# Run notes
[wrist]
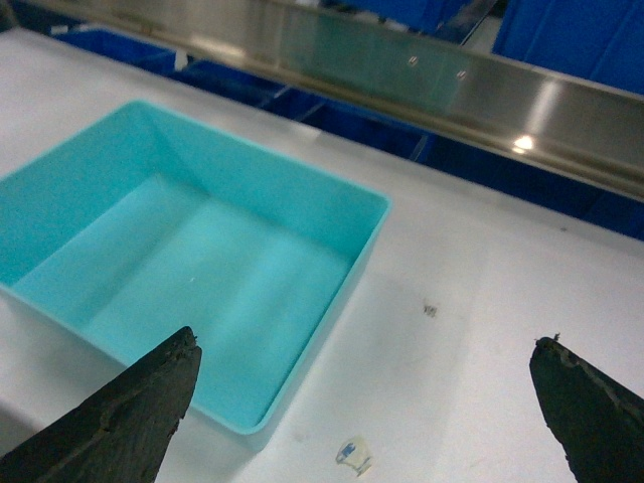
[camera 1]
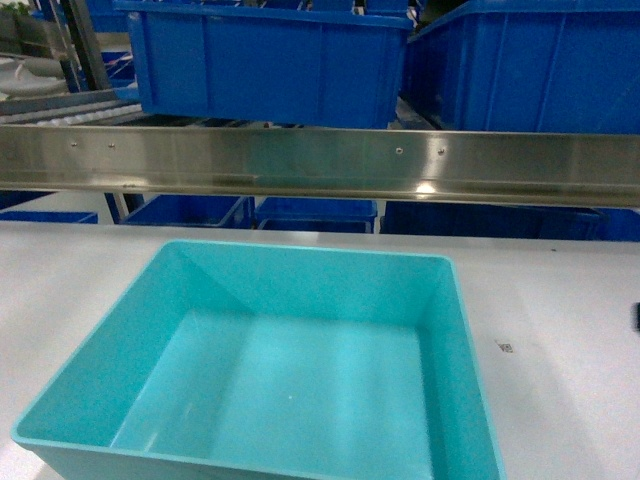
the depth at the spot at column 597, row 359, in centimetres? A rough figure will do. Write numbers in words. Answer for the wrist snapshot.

Forty-one centimetres.

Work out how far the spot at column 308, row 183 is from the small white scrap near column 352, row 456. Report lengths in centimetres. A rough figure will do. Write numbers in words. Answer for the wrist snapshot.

Twenty-five centimetres.

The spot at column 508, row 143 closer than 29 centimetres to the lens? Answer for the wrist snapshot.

No.

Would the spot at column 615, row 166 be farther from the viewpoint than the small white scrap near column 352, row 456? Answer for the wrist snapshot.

Yes.

